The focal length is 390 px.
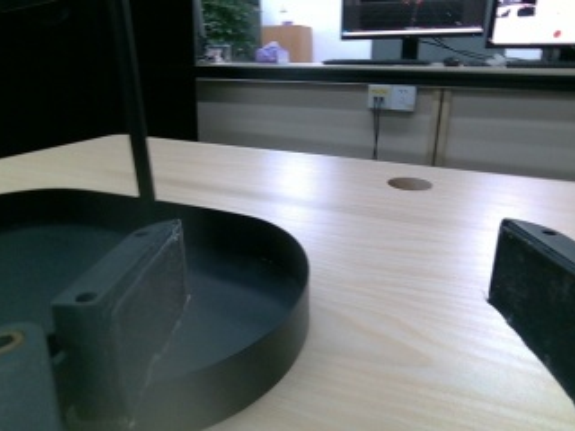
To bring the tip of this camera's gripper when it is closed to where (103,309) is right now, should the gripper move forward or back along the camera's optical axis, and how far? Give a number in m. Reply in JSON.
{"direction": "back", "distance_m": 0.047}

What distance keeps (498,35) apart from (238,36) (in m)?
1.215

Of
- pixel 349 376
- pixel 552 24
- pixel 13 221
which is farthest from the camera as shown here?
pixel 552 24

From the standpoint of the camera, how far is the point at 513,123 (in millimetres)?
1203

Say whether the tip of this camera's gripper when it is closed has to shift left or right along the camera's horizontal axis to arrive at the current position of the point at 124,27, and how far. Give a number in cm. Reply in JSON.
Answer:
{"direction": "left", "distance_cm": 11.3}

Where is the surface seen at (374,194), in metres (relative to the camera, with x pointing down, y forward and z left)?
(-0.021, 0.397, -0.090)

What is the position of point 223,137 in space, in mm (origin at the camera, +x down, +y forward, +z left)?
(-358, 1805, 289)

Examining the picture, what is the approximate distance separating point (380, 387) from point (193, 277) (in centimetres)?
13.5

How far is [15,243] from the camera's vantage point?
30.5 cm

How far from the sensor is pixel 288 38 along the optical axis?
195.3 cm

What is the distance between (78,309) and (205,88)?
71.69 inches

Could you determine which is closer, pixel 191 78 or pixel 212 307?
pixel 212 307

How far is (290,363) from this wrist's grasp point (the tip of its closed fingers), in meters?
0.092

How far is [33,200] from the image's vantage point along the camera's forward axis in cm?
33.3

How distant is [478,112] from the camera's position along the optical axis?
4.101 ft

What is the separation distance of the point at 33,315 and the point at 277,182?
0.272 meters

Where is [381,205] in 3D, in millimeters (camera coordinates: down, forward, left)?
(-9, 369, -90)

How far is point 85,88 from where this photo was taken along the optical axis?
1165mm

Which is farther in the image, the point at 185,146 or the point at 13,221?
the point at 185,146

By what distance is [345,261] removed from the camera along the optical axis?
274 mm

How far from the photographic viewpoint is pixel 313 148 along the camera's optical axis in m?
1.582

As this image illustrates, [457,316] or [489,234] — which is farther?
[489,234]

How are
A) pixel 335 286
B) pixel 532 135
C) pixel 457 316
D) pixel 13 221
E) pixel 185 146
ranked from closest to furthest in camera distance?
1. pixel 457 316
2. pixel 335 286
3. pixel 13 221
4. pixel 185 146
5. pixel 532 135

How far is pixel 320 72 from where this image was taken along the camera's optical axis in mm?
1416

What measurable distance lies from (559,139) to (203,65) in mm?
1320

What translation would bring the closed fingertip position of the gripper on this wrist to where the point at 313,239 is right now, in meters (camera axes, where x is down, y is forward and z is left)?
(0.013, 0.193, -0.007)

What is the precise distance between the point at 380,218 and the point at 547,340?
0.267 m
